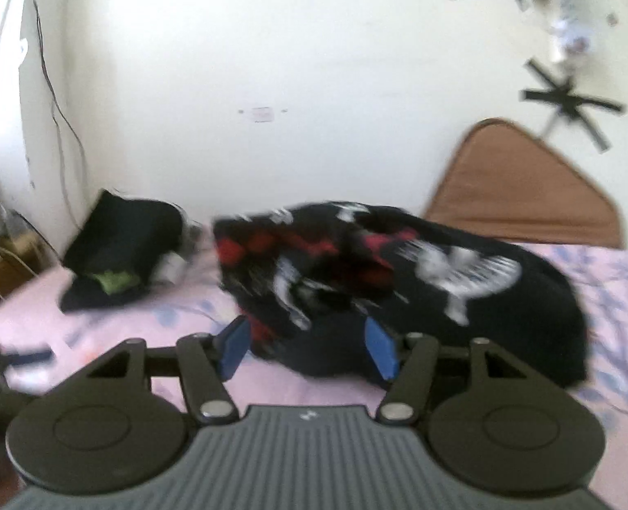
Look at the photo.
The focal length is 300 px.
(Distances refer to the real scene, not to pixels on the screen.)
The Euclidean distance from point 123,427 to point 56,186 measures 82.4 cm.
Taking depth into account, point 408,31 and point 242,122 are 29.8 cm apart.
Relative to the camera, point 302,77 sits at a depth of 39.4 cm.
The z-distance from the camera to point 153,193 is 58.6 cm.
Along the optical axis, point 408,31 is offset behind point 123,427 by 27.2 cm.
